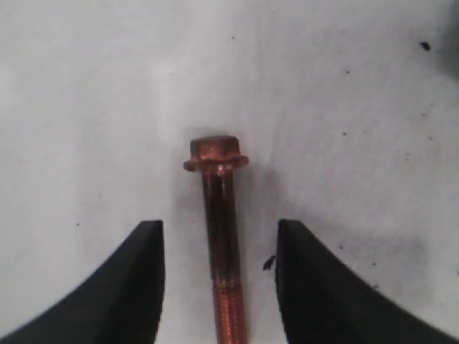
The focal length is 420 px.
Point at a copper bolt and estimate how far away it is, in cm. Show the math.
Location: (216, 155)
Opposite edges: (216, 136), (216, 324)
Size in the image = 324 - 136 = 188 px
Actual size ≈ 6.1 cm
Distance = focal length * actual size / size in the image = 420 * 6.1 / 188 = 13.6 cm
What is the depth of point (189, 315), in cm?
14.3
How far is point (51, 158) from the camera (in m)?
0.150
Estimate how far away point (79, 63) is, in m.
0.148
